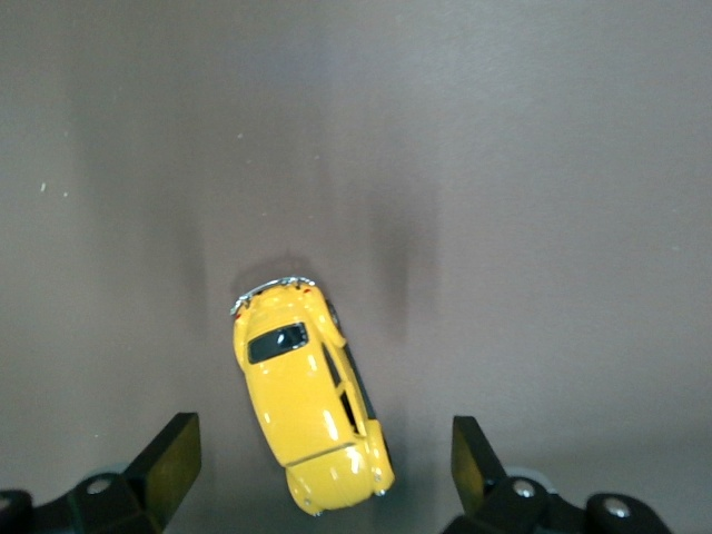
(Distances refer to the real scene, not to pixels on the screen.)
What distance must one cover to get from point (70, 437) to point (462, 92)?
24.9cm

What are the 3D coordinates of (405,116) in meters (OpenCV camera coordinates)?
(0.021, -0.069, 0.193)

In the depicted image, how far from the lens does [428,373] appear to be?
0.204m

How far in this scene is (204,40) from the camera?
0.192 metres

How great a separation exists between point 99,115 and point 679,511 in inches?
13.12

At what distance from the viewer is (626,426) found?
0.670 ft

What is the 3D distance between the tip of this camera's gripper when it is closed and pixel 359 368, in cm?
4.5

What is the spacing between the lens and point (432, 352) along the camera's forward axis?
0.667ft

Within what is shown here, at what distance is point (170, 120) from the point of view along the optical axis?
0.196 m

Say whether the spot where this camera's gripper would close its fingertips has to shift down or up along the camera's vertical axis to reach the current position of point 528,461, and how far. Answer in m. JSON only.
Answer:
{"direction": "down", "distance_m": 0.033}

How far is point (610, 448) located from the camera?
205 mm

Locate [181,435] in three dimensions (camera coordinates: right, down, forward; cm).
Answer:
(-5.6, 5.3, 13.5)

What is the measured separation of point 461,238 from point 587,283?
0.206ft

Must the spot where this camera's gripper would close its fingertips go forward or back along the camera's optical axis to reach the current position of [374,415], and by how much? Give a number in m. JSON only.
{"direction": "forward", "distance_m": 0.042}

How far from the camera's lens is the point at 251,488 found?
0.695 ft

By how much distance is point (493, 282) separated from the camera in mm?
199

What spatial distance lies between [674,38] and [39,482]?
364 millimetres

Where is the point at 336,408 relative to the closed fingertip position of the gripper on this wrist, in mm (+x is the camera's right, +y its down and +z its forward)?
(2, -3, 10)

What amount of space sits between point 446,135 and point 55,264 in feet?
0.634

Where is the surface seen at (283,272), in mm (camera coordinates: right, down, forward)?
(-35, 2, 202)

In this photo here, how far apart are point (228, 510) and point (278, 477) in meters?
0.031

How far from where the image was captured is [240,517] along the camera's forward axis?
0.213 m
